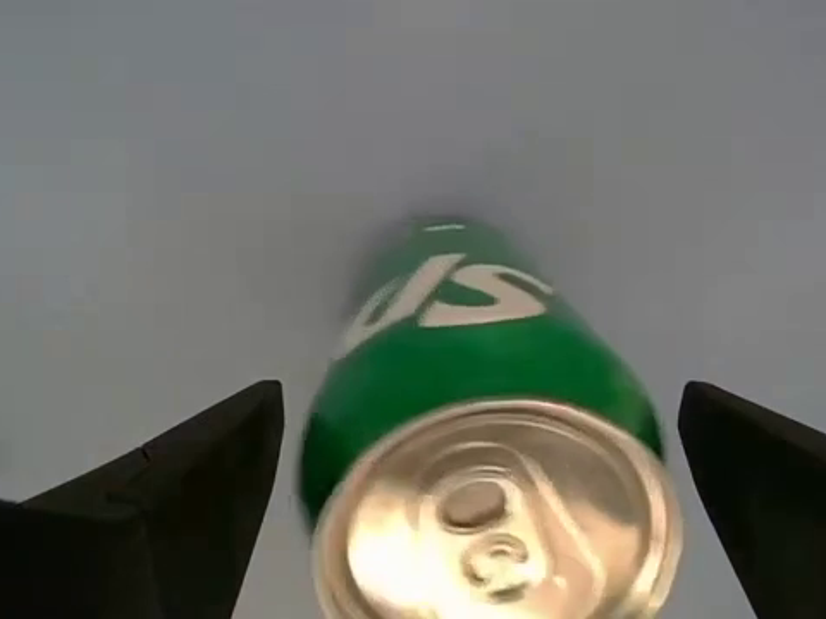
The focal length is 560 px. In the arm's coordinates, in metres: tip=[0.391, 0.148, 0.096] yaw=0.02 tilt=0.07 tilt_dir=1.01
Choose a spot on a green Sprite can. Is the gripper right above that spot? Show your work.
Green Sprite can: at (487, 496)
Where the gripper would land: (486, 407)
Error right in the image ~ -0.005 m
Error up in the image ~ 0.005 m, ignoring height (the point only appears below the landing spot because of the viewpoint)
Image right, in the arm's axes = (cos(yaw), sin(yaw)) = (cos(0.02), sin(0.02)) = (1.000, 0.020)
Image up, in the arm's axes = (-sin(yaw), cos(yaw)) = (-0.020, 1.000)
Move = error right * image right + error up * image up = -0.005 * (1.000, 0.020) + 0.005 * (-0.020, 1.000) = (-0.005, 0.005) m
New position = tip + move = (0.391, 0.148) + (-0.005, 0.005) = (0.386, 0.153) m
Length of the move = sqrt((-0.005)**2 + 0.005**2) = 0.007 m
Lined up (within 0.02 m)? 0.007 < 0.02, so yes
